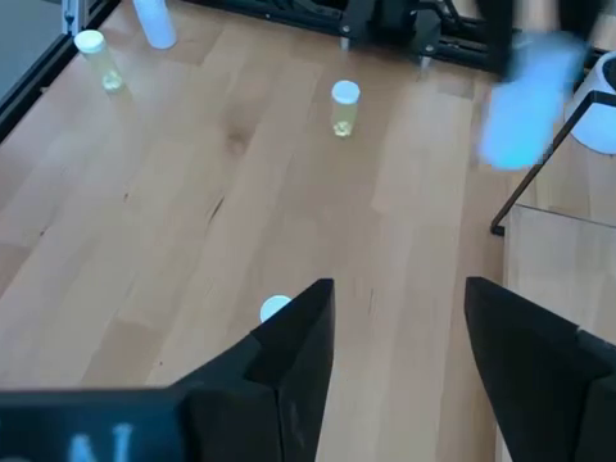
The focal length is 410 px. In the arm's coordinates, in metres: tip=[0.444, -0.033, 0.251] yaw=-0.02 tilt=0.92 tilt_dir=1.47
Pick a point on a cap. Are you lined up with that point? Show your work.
Cap: pixel (344, 90)
Going straight down, the gripper lands at: (345, 423)
Error right in the picture ~ -0.014 m
Error up in the picture ~ 0.298 m
Picture right, in the arm's axes = (cos(yaw), sin(yaw)) = (cos(-0.02), sin(-0.02)) = (1.000, -0.020)
Picture up, in the arm's axes = (-sin(yaw), cos(yaw)) = (0.020, 1.000)
Move = error right * picture right + error up * picture up = -0.014 * (1.000, -0.020) + 0.298 * (0.020, 1.000) = (-0.008, 0.298) m
Goal = tip + move = (0.444, -0.033) + (-0.008, 0.298) = (0.436, 0.265) m
Distance to move = sqrt((-0.008)**2 + 0.298**2) = 0.298 m
Lined up (within 0.02 m)? 0.298 >= 0.02, so no
